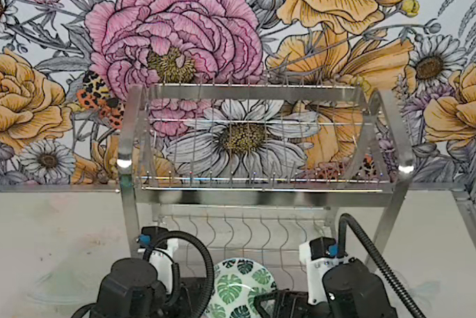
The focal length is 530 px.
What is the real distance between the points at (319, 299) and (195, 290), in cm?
17.2
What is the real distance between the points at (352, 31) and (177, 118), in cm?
38.4
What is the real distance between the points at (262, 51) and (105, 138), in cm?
39.0
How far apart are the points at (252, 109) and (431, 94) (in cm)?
36.8
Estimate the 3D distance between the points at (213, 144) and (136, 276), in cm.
61.7
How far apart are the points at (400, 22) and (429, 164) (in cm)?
38.8
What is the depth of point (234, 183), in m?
1.271
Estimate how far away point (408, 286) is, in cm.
106.5
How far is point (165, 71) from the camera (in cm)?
103.2
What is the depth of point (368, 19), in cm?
96.9
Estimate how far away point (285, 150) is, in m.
1.199
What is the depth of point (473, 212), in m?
1.238
